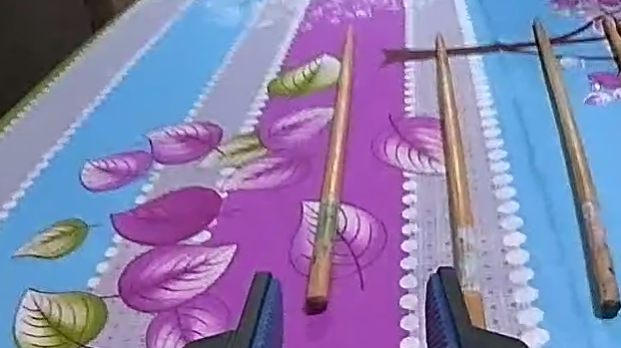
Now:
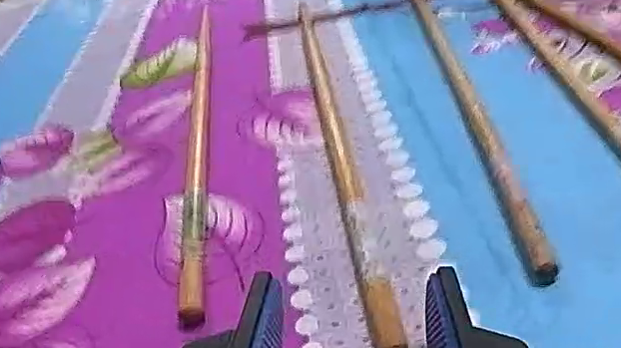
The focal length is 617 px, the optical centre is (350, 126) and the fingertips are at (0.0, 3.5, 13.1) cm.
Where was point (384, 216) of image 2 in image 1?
[487, 242]
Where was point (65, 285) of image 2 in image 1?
[208, 264]
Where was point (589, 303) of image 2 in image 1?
out of view
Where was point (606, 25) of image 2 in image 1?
out of view
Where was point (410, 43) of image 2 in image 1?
[532, 86]
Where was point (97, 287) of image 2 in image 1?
[236, 269]
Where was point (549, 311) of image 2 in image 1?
[608, 342]
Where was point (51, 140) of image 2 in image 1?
[201, 133]
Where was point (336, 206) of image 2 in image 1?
[449, 228]
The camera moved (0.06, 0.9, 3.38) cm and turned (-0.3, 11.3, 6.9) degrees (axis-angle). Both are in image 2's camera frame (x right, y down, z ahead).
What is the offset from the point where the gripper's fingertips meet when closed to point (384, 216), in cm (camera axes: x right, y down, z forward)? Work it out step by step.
In image 1: (487, 242)
Lens distortion: too large to triangulate
Depth ≈ 17.8 cm
Right of the camera = (x - centre x) * depth / focal length = (384 - 350) * 17.8 / 617 = 1.0 cm
Down from the camera = (y - centre y) * depth / focal length = (216 - 126) * 17.8 / 617 = 2.6 cm
Offset = (right, down, depth) - fingertips = (1.0, 2.6, 17.8) - (0.0, 3.5, 13.1) = (1.0, -0.9, 4.7) cm
If I closed now, would that point be between the fingertips? no
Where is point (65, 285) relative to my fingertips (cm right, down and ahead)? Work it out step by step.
In image 1: (208, 264)
Lens distortion: too large to triangulate
Depth ≈ 17.0 cm
Right of the camera ≈ -8.7 cm
Down from the camera ≈ 4.9 cm
Offset = (right, down, depth) - fingertips = (-8.7, 4.9, 17.0) - (0.0, 3.5, 13.1) = (-8.7, 1.4, 3.9) cm
If I closed now, would that point be between the fingertips? no
